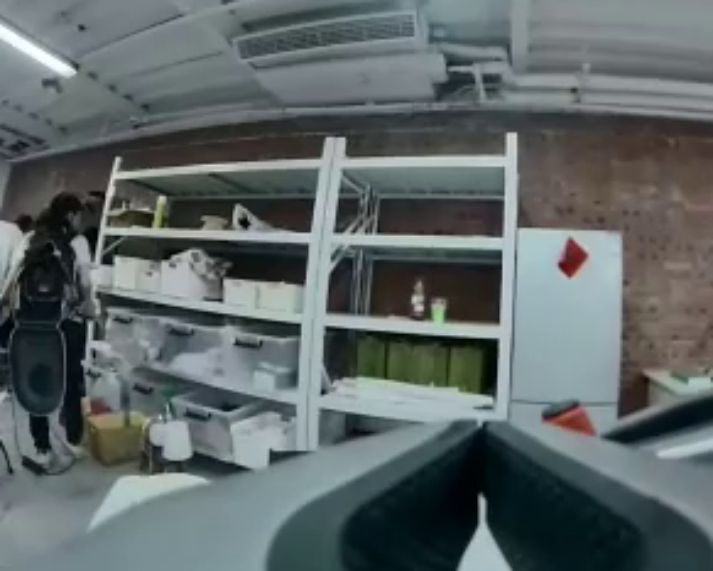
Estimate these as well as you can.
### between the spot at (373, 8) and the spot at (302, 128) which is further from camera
the spot at (302, 128)

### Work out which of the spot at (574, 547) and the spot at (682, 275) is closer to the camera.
the spot at (574, 547)

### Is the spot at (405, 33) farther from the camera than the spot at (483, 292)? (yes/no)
no

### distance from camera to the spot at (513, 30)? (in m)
1.70 metres

